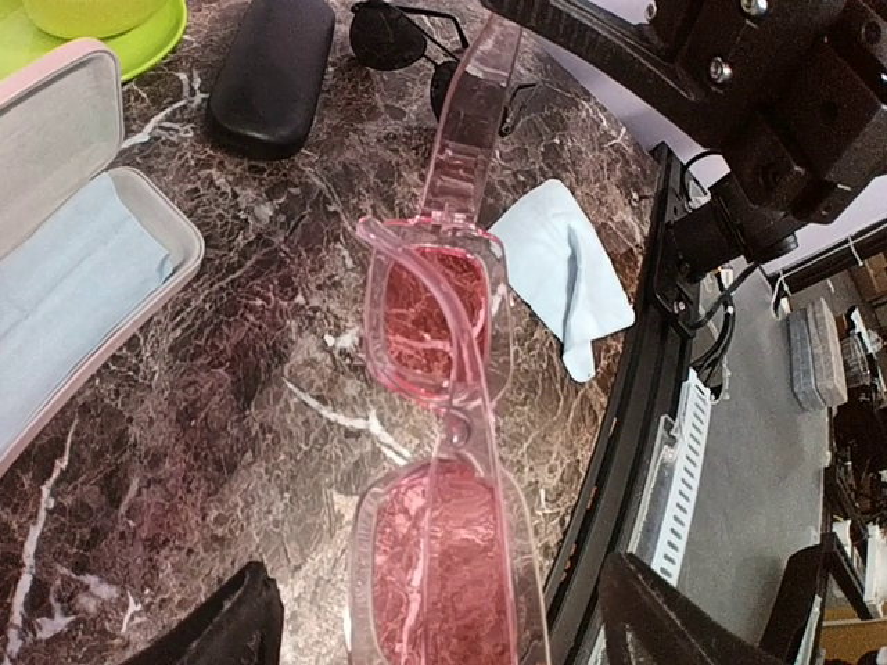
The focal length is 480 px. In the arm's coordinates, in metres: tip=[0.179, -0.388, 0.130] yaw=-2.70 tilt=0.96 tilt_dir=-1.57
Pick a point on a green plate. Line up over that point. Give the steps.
Green plate: at (140, 47)
Going straight down, the gripper lands at: (300, 557)
Offset right in the picture ~ -0.142 m
Offset up in the picture ~ 0.256 m
Picture right, in the arm's axes = (cos(yaw), sin(yaw)) = (cos(-2.70), sin(-2.70)) = (-0.904, -0.427)
Picture up, in the arm's axes = (-sin(yaw), cos(yaw)) = (0.427, -0.904)
Move = offset right * picture right + offset up * picture up = -0.142 * (-0.904, -0.427) + 0.256 * (0.427, -0.904) = (0.238, -0.171) m
Target = tip + move = (0.179, -0.388) + (0.238, -0.171) = (0.417, -0.559) m
Distance to move = sqrt(0.238**2 + (-0.171)**2) = 0.293 m
Lined up already (within 0.02 m)? 0.293 >= 0.02, so no
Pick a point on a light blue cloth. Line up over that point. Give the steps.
Light blue cloth: at (90, 263)
Going straight down, the gripper lands at: (300, 557)
Offset right in the picture ~ -0.113 m
Offset up in the picture ~ 0.112 m
Picture right, in the arm's axes = (cos(yaw), sin(yaw)) = (cos(-2.70), sin(-2.70)) = (-0.904, -0.427)
Picture up, in the arm's axes = (-sin(yaw), cos(yaw)) = (0.427, -0.904)
Move = offset right * picture right + offset up * picture up = -0.113 * (-0.904, -0.427) + 0.112 * (0.427, -0.904) = (0.150, -0.053) m
Target = tip + move = (0.179, -0.388) + (0.150, -0.053) = (0.329, -0.441) m
Distance to move = sqrt(0.150**2 + (-0.053)**2) = 0.159 m
Lined up already (within 0.02 m)? 0.159 >= 0.02, so no
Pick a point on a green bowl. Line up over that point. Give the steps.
Green bowl: at (69, 20)
Going straight down, the gripper lands at: (300, 557)
Offset right in the picture ~ -0.183 m
Offset up in the picture ~ 0.236 m
Picture right, in the arm's axes = (cos(yaw), sin(yaw)) = (cos(-2.70), sin(-2.70)) = (-0.904, -0.427)
Picture up, in the arm's axes = (-sin(yaw), cos(yaw)) = (0.427, -0.904)
Move = offset right * picture right + offset up * picture up = -0.183 * (-0.904, -0.427) + 0.236 * (0.427, -0.904) = (0.266, -0.135) m
Target = tip + move = (0.179, -0.388) + (0.266, -0.135) = (0.445, -0.523) m
Distance to move = sqrt(0.266**2 + (-0.135)**2) = 0.298 m
Lined up already (within 0.02 m)? 0.298 >= 0.02, so no
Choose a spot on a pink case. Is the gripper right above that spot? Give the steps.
Pink case: at (63, 103)
Going straight down, the gripper lands at: (300, 557)
Offset right in the picture ~ -0.137 m
Offset up in the picture ~ 0.148 m
Picture right, in the arm's axes = (cos(yaw), sin(yaw)) = (cos(-2.70), sin(-2.70)) = (-0.904, -0.427)
Picture up, in the arm's axes = (-sin(yaw), cos(yaw)) = (0.427, -0.904)
Move = offset right * picture right + offset up * picture up = -0.137 * (-0.904, -0.427) + 0.148 * (0.427, -0.904) = (0.187, -0.075) m
Target = tip + move = (0.179, -0.388) + (0.187, -0.075) = (0.366, -0.463) m
Distance to move = sqrt(0.187**2 + (-0.075)**2) = 0.201 m
Lined up (within 0.02 m)? 0.201 >= 0.02, so no
